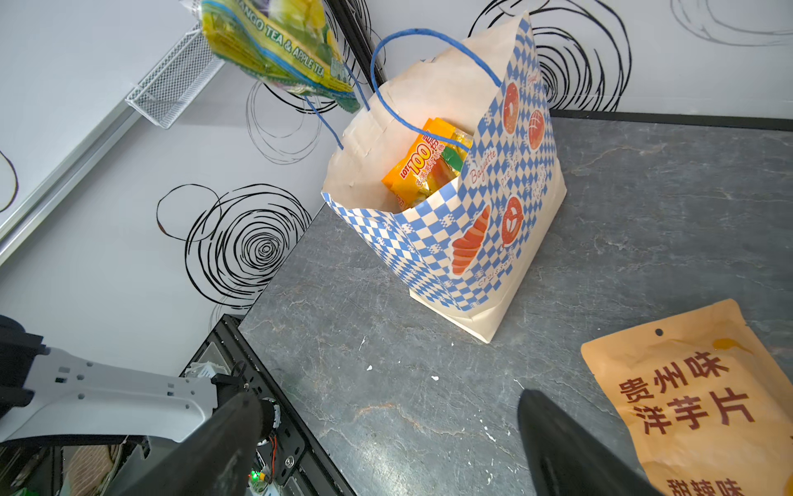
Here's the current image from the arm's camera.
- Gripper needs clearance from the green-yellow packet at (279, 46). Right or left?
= right
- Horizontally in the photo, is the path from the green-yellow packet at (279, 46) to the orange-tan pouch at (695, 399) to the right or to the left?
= right
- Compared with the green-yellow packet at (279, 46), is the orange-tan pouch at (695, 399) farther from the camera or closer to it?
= farther
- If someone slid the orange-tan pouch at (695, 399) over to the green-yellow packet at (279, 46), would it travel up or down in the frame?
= up
